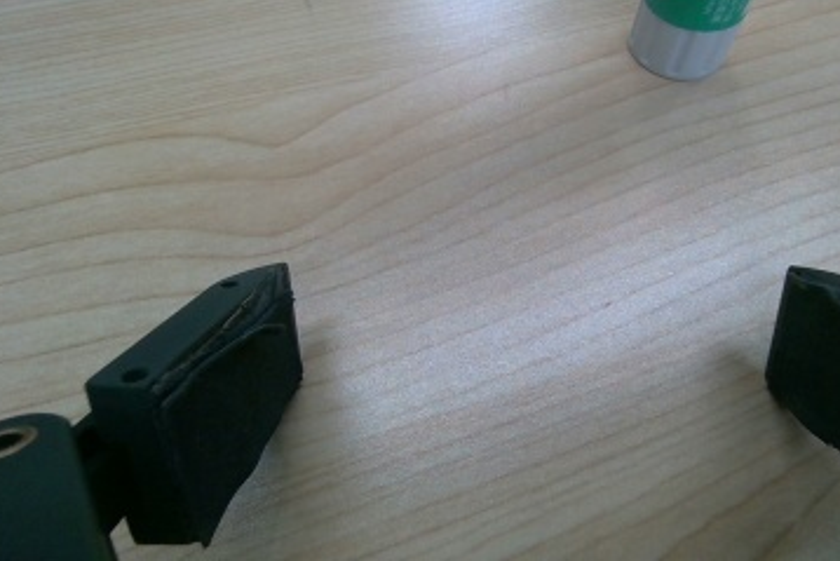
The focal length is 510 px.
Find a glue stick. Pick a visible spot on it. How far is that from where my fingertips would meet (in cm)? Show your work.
Where the fingertips would meet: at (524, 313), depth ≈ 11.4 cm
Glue stick: at (686, 26), depth ≈ 11.7 cm
Ahead = object depth - fingertip depth = 11.7 - 11.4 = 0.3 cm
Right of the fingertips ≈ 3.8 cm
Down from the fingertips ≈ -6.6 cm
Straight-line distance = √(ahead² + right² + down²) = √(0.3² + 3.8² + (-6.6)²) = 7.6 cm
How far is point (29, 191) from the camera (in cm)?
11.6
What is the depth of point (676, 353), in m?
0.099
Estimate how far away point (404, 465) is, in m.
0.091
